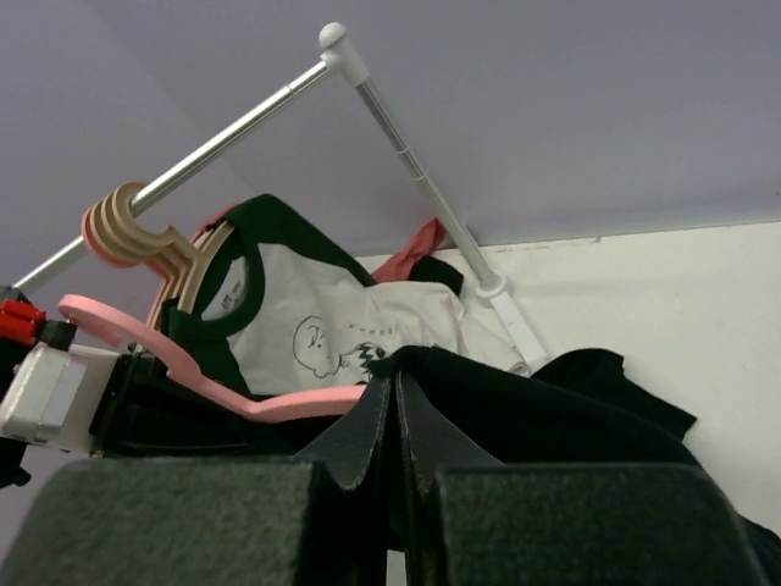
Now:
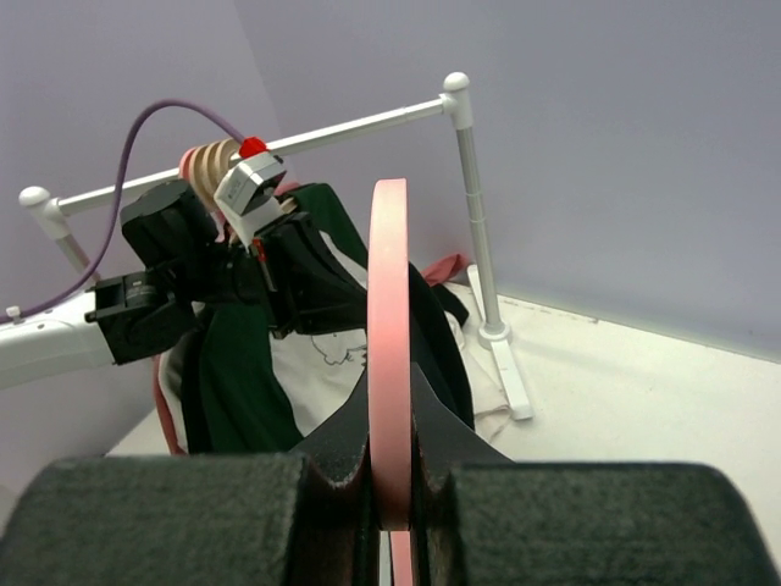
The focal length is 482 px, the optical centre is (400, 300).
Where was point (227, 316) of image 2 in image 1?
hidden
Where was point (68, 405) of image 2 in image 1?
hidden
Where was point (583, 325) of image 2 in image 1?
[586, 248]
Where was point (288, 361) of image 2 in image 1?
[272, 390]
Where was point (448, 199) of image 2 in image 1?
[402, 165]
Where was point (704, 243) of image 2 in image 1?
[685, 111]
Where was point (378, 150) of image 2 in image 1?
[316, 141]
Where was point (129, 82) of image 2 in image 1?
[44, 163]
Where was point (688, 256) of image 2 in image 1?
[673, 133]
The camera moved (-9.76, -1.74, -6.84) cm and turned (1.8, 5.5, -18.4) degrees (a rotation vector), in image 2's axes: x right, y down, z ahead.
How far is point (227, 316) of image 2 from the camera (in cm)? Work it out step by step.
In image 1: hidden, so can't triangulate
Depth by eye ≈ 54.4 cm
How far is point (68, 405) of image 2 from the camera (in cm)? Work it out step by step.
In image 1: hidden, so can't triangulate
Depth by eye ≈ 82.4 cm
